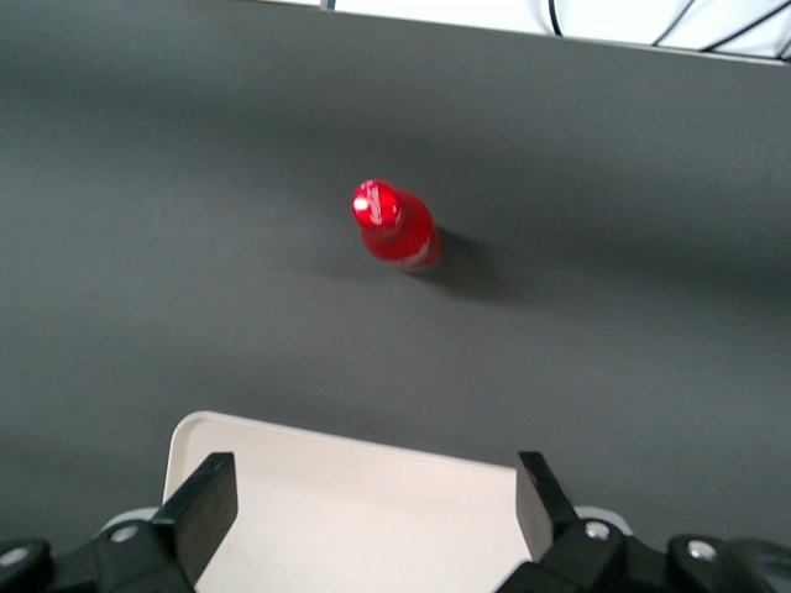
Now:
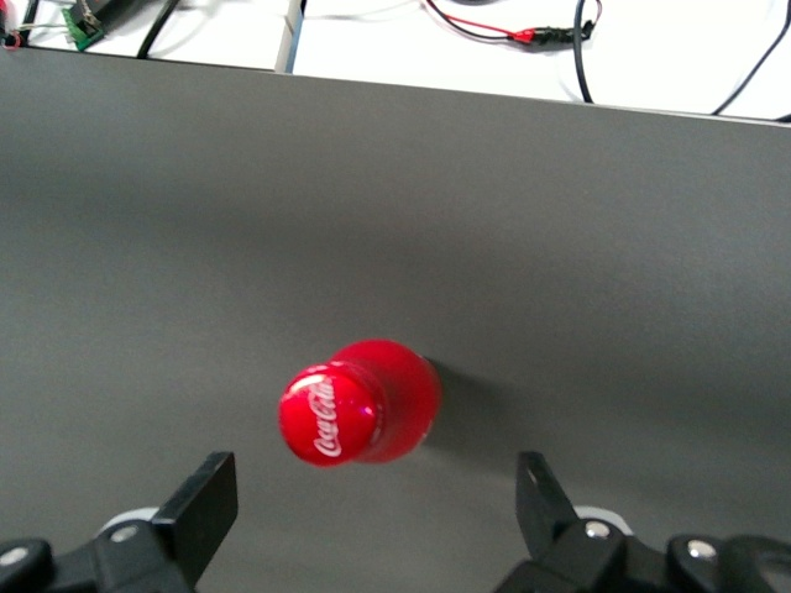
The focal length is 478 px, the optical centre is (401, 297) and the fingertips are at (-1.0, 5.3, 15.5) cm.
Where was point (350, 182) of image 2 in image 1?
[378, 95]
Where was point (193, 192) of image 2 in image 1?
[262, 101]
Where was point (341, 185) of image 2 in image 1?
[372, 97]
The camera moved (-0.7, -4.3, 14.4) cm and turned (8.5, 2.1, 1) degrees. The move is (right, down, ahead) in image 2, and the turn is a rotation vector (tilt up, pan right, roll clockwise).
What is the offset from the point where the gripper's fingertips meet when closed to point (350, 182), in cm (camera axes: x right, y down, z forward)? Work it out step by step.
Same point in image 1: (378, 95)
Lens distortion: small
Corrected for the turn = (378, 95) rotated by (-8.5, -2.1, -1) degrees = (359, 174)
Shift in x = 359 - 350 = 9 px, too small to triangulate
Depth ≈ 33.3 cm
Right of the camera = (x - centre x) × depth / focal length = (350 - 401) × 33.3 / 478 = -3.6 cm
Down from the camera = (y - centre y) × depth / focal length = (182 - 297) × 33.3 / 478 = -8.0 cm
From the fingertips = (right, down, depth) - fingertips = (-3.6, -8.0, 33.3) - (-1.0, 5.3, 15.5) = (-2.6, -13.3, 17.8) cm
If I closed now, would that point be between the fingertips? no
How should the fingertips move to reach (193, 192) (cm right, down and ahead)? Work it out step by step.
Same point in image 1: (262, 101)
Lens distortion: small
Corrected for the turn = (262, 101) rotated by (-8.5, -2.1, -1) degrees = (247, 180)
Shift in x = 247 - 193 = 54 px
Pixels from centre = 247 - 401 = -154 px
Depth = (focal length × move right - pixels from centre × move ahead) / shift = (478 × (-0.7) - (-154) × 14.4) / 54 = (-334.6 - (-2217.6)) / 54 = 1883 / 54 = 34.9 cm
Right of the camera = (x - centre x) × depth / focal length = (193 - 401) × 34.9 / 478 = -15.2 cm
Down from the camera = (y - centre y) × depth / focal length = (192 - 297) × 34.9 / 478 = -7.7 cm
From the fingertips = (right, down, depth) - fingertips = (-15.2, -7.7, 34.9) - (-1.0, 5.3, 15.5) = (-14.2, -13.0, 19.4) cm
If I closed now, would that point be between the fingertips? no
